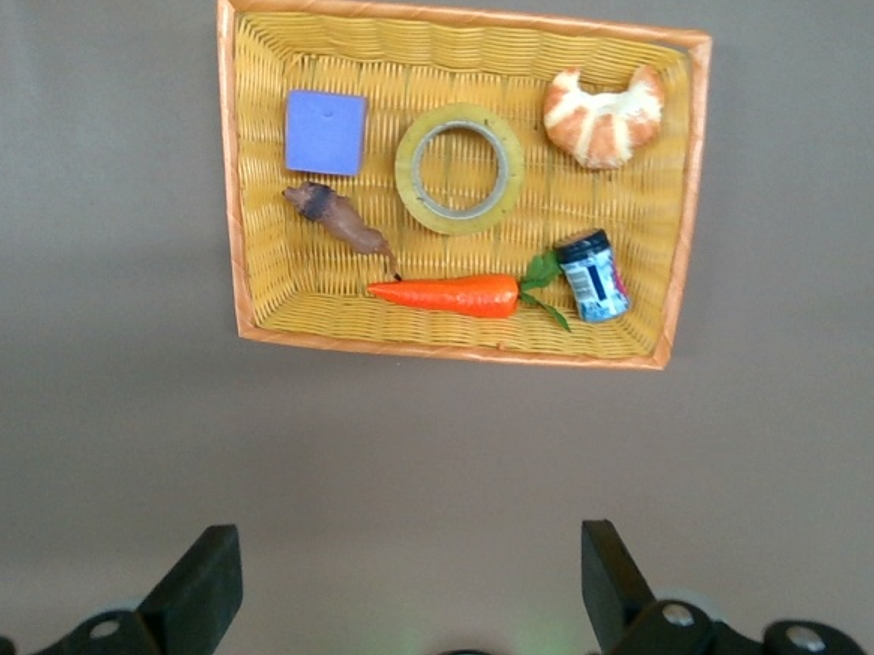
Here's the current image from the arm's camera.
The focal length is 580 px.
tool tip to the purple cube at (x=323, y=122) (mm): 389
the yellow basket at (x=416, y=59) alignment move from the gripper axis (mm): 17 to the left, 247 up
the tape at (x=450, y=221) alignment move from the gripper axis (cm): 1.3 to the right, 10.6 up
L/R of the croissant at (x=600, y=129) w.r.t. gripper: right
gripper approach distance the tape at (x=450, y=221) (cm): 36.4
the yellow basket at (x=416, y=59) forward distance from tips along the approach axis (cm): 37.3
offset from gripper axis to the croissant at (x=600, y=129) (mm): 139 to the right, 181 up
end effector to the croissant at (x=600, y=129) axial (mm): 345
